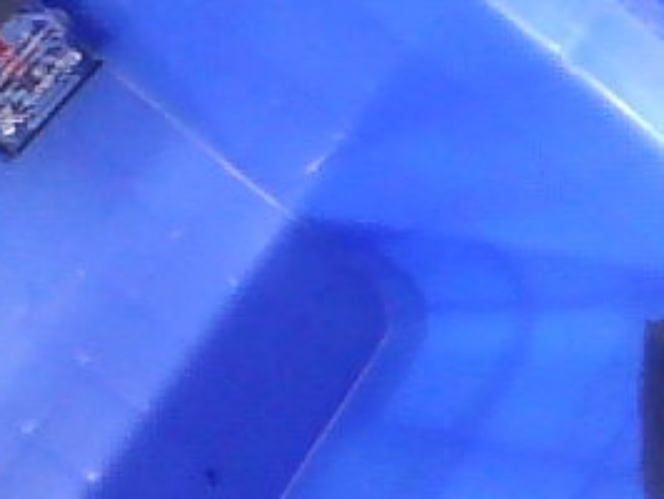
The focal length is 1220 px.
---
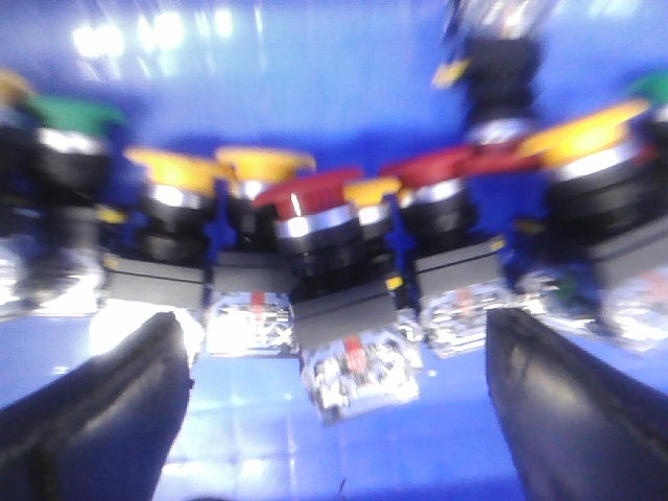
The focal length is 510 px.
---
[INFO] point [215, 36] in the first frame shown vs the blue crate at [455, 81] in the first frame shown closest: The blue crate at [455, 81] in the first frame shown
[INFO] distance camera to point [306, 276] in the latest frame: 7 in
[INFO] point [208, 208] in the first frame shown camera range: 13 in
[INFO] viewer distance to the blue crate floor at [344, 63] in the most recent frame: 9 in
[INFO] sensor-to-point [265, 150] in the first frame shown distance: 12 in
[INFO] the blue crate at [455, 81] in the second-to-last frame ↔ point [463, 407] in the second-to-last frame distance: 4 in
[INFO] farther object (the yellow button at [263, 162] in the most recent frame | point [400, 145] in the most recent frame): Point [400, 145] in the most recent frame
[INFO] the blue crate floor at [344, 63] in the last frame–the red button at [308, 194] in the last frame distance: 3 in
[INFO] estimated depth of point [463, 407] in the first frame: 11 in
